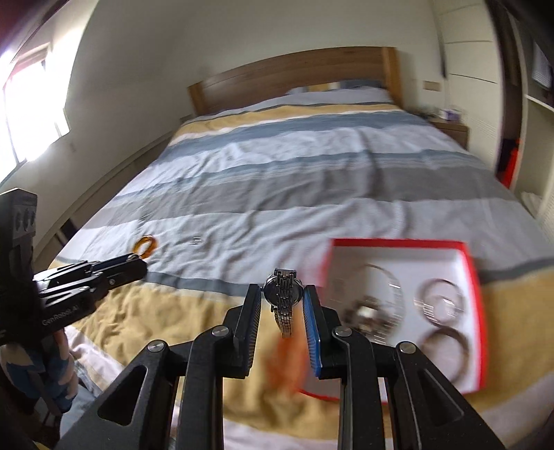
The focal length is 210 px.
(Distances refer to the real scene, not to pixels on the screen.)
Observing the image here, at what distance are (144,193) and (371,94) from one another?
1.486 m

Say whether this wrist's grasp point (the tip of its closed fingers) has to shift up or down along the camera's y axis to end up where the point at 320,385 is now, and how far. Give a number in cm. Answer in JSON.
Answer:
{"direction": "down", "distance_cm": 12.8}

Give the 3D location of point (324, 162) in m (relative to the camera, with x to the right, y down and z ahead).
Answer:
(0.117, -0.201, 0.553)

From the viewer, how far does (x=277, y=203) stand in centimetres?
45.2

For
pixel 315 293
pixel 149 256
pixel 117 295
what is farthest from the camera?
pixel 149 256

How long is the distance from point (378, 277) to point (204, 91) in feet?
6.864

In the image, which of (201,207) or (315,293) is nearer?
(315,293)

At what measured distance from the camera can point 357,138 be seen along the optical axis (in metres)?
0.646

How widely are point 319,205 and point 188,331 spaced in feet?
1.053

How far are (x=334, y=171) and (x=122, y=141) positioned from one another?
1891 mm

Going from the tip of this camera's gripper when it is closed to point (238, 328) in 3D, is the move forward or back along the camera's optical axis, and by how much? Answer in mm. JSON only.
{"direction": "back", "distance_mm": 47}

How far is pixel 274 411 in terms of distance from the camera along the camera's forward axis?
0.171m

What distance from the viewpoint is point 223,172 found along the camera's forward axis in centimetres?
66.9

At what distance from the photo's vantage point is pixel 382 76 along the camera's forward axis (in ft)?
3.920

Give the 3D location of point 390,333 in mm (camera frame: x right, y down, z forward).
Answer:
(129, 116, 210)

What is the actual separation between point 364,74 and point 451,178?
1.434 meters

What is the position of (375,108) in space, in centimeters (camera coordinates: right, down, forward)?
(56.0, -76.4, 102.5)

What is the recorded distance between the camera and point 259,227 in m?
0.408

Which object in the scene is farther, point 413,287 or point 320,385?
point 413,287

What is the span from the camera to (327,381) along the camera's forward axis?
0.633 feet

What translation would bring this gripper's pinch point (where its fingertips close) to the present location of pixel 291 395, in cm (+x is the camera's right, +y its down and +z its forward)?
(0.9, 13.6, 5.5)

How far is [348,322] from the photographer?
0.773ft

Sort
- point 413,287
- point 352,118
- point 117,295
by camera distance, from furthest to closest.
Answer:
point 352,118 > point 117,295 > point 413,287

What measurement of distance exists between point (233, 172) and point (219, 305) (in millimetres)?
472

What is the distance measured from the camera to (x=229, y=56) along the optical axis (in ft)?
4.354

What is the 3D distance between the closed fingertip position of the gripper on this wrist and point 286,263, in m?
0.194

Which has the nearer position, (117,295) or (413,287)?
(413,287)
